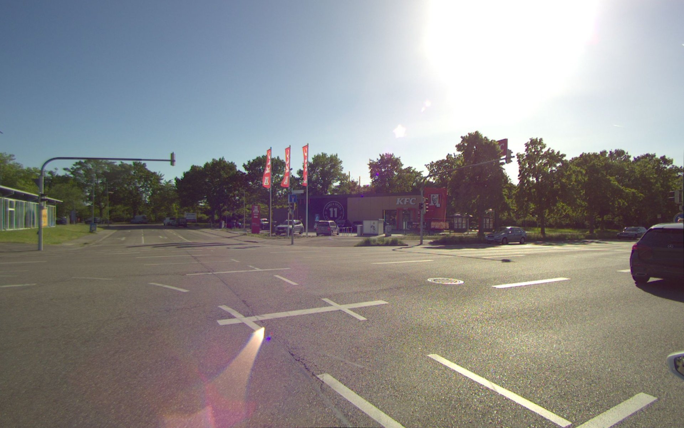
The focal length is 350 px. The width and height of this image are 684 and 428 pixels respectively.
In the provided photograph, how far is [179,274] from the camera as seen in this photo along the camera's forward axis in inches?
354

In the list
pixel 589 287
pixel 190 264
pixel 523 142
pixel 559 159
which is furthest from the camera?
pixel 523 142

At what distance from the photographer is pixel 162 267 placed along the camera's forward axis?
10622mm

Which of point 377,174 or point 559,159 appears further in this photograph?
point 377,174

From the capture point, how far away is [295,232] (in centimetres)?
3889

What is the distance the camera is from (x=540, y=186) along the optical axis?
140 feet

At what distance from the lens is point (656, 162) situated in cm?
6260

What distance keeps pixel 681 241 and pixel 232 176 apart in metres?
79.0

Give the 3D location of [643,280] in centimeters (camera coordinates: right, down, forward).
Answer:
(756, 156, 887)

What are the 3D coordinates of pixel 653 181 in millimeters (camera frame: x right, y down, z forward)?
(51207, -5621, 58101)

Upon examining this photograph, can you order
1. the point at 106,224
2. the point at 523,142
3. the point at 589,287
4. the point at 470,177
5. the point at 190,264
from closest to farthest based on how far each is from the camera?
the point at 589,287
the point at 190,264
the point at 470,177
the point at 523,142
the point at 106,224

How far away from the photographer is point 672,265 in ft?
24.8

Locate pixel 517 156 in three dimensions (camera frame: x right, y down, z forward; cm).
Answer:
(2280, -763, 4635)

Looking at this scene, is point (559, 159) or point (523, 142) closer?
point (559, 159)

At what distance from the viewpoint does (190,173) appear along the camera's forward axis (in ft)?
250

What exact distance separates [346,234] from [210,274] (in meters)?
26.1

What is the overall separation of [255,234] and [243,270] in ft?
96.2

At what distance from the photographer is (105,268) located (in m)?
10.3

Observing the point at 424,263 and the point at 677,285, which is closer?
the point at 677,285

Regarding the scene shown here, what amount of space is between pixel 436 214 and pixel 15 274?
154 ft

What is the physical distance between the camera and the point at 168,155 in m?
24.1

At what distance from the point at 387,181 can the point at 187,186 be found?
44036mm

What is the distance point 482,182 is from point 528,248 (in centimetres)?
1981
